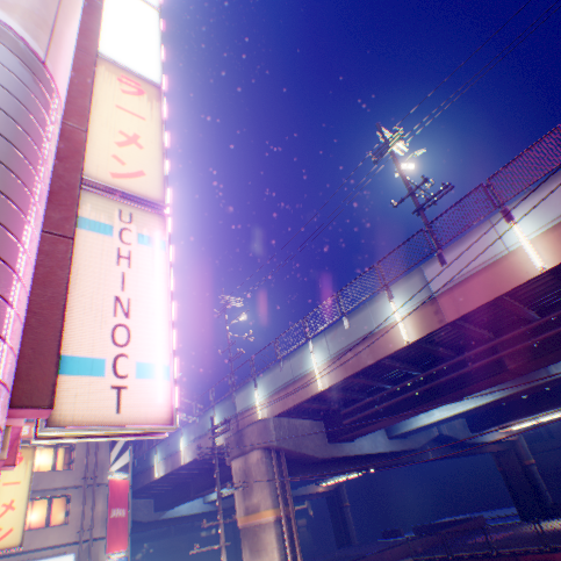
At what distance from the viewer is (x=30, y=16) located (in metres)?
4.18

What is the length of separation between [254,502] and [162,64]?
721 inches

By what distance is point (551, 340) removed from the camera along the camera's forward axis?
517 inches

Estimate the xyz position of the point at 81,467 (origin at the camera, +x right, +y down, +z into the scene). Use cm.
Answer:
(-1255, 1194, 2318)

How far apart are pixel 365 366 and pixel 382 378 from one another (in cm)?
295

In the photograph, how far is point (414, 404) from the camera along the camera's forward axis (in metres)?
16.8

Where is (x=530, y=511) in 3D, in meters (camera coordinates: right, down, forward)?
(23.52, 21.83, 32.97)

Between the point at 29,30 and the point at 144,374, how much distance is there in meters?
3.81

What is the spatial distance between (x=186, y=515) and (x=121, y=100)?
43183 millimetres

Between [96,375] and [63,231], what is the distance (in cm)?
156

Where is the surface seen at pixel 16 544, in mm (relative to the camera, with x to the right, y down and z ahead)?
(-8968, 9028, 12359)

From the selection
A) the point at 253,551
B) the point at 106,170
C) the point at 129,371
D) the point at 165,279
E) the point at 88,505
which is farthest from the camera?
the point at 88,505

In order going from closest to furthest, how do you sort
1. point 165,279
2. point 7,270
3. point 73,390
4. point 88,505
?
point 7,270 < point 73,390 < point 165,279 < point 88,505

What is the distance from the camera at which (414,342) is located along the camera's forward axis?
45.5 ft

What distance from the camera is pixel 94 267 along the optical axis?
15.8 ft

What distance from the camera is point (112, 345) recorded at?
172 inches

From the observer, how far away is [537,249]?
11157 mm

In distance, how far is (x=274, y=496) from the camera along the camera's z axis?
17.2 meters

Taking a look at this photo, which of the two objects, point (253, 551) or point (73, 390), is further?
point (253, 551)

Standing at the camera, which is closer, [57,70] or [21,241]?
[21,241]

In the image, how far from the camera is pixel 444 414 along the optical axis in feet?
68.6

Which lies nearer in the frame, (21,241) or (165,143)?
(21,241)

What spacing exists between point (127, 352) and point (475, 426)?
108 feet
